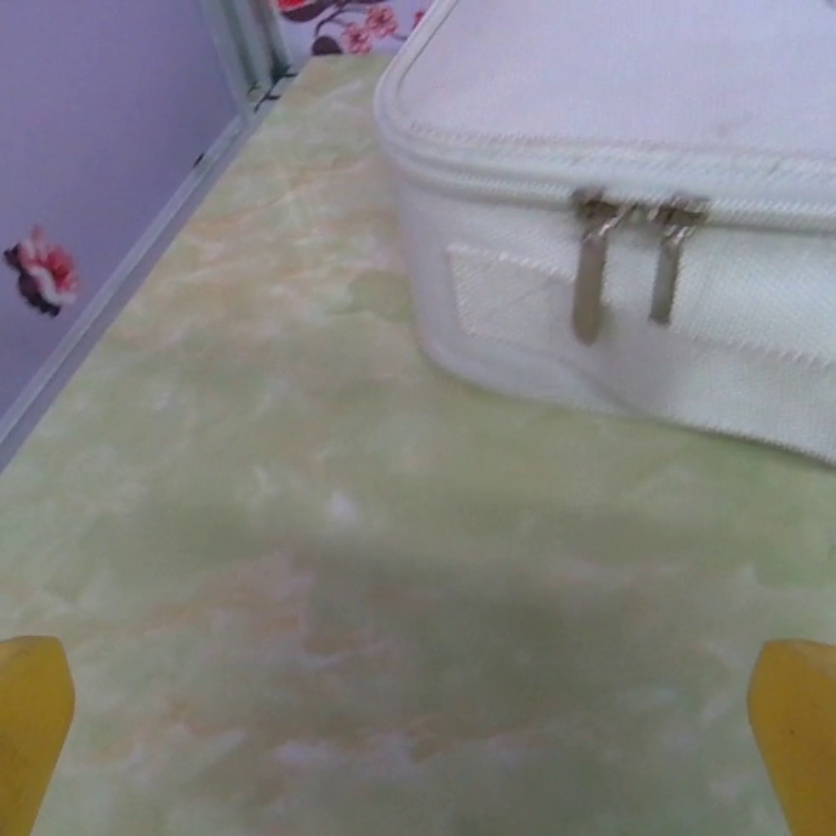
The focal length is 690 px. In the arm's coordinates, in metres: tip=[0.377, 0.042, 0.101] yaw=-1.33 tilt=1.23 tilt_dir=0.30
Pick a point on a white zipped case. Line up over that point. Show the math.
White zipped case: pixel (680, 262)
Where the gripper would land: (463, 783)
Gap right in the image ≈ 0.060 m
Gap up in the image ≈ 0.088 m
Image right, in the arm's axes = (cos(yaw), sin(yaw)) = (cos(-1.33), sin(-1.33)) = (0.238, -0.971)
Image up, in the arm's axes = (-sin(yaw), cos(yaw)) = (0.971, 0.238)
Move = gap right × image right + gap up × image up = 0.060 × (0.238, -0.971) + 0.088 × (0.971, 0.238) = (0.100, -0.037) m
Goal = tip + move = (0.377, 0.042) + (0.100, -0.037) = (0.477, 0.005) m
Distance to move = √(0.100² + (-0.037)²) = 0.107 m
Lined up before the move (within 0.02 m)? 0.107 ≥ 0.02, so no
